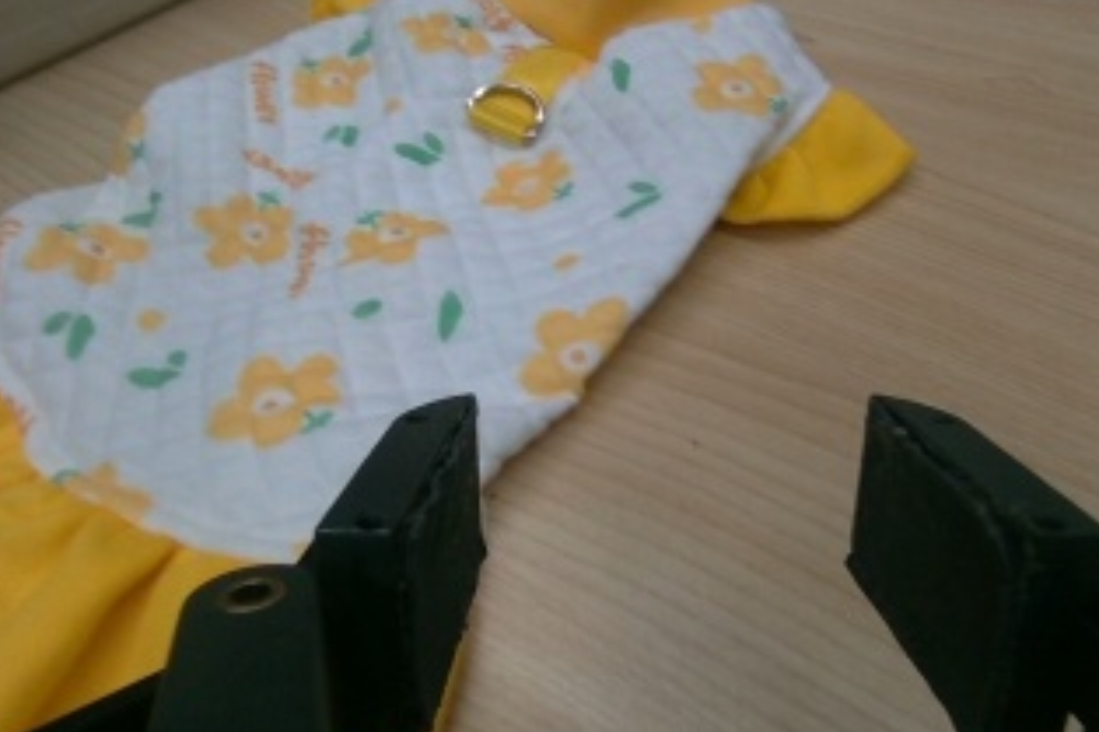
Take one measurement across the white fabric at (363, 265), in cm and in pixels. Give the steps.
Real size ≈ 24.3 cm
Opposite edges: (17, 411), (817, 74)
Size in the image = √((817 - 17)² + (411 - 74)²) = 868 px
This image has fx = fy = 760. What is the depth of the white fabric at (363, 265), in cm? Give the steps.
Depth = focal length · real size / size in the image = 760 · 24.3 / 868 = 21.3 cm
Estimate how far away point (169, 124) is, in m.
0.24
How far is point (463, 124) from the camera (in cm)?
24.5
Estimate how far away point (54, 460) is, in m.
0.17
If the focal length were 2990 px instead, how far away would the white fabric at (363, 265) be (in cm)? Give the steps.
Depth = focal length · real size / size in the image = 2990 · 24.3 / 868 = 83.7 cm
